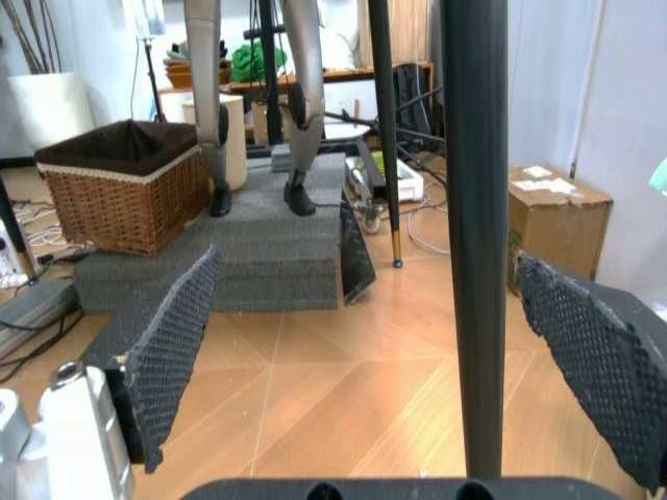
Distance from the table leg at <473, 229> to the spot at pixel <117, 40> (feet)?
9.4 ft
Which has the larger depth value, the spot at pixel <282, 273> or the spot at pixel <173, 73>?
the spot at pixel <173, 73>
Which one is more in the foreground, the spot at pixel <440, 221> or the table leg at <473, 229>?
the table leg at <473, 229>
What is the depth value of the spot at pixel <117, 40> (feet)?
7.7 ft
